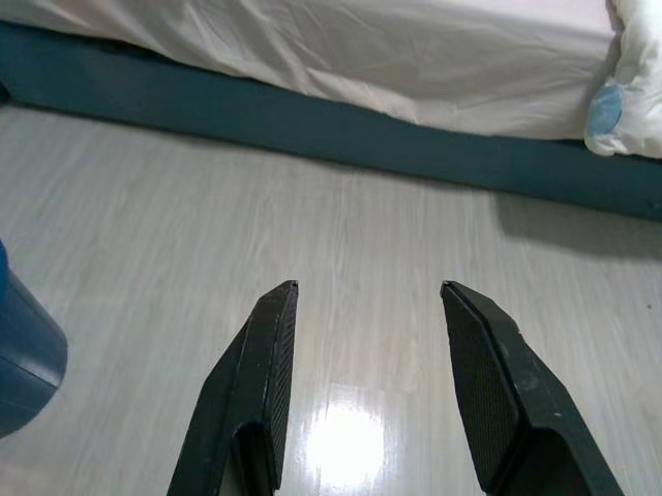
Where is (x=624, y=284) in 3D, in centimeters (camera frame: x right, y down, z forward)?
(66.7, 9.8, 96.2)

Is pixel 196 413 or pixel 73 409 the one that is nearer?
pixel 196 413

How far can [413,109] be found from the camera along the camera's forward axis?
2.740 feet

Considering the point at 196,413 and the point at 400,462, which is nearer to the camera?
the point at 196,413

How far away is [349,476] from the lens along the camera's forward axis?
0.652 m

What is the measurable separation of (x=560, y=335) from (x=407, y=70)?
61.0 cm

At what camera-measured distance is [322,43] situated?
0.746 m

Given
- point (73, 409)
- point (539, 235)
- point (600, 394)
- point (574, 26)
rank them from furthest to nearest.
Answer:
1. point (539, 235)
2. point (600, 394)
3. point (574, 26)
4. point (73, 409)

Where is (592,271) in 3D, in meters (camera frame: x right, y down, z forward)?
(0.597, 0.067, 0.968)

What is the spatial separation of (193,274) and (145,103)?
39.9cm

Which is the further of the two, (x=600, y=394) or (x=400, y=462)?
(x=600, y=394)

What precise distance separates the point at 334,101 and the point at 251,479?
83.8 cm

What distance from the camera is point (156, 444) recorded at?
0.634m

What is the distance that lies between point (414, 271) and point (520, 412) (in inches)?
32.89

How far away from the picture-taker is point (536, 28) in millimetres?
709

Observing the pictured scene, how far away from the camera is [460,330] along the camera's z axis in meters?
0.097

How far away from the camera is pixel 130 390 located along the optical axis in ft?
2.199

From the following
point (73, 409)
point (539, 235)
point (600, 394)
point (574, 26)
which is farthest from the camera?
point (539, 235)

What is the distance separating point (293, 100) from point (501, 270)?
577 mm

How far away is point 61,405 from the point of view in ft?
2.101

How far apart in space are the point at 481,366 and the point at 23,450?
74.8cm

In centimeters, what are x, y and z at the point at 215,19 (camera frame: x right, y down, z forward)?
(-20.3, -38.6, 72.5)

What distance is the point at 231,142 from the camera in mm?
1008
